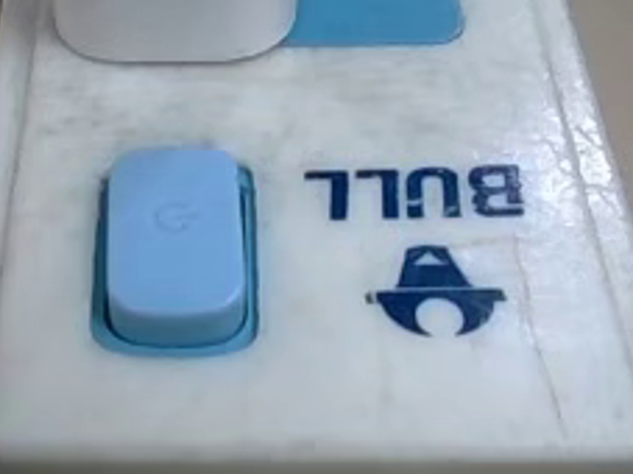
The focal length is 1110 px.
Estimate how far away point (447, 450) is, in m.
0.08
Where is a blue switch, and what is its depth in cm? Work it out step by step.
Position in the image: (174, 252)
Endpoints: (96, 252), (255, 252)
Size in the image = 255 - 96 = 159 px
Actual size: about 1.3 cm
Distance = focal length * actual size / size in the image = 1110 * 1.3 / 159 = 9.1 cm
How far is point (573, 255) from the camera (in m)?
0.09
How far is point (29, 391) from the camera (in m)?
0.08
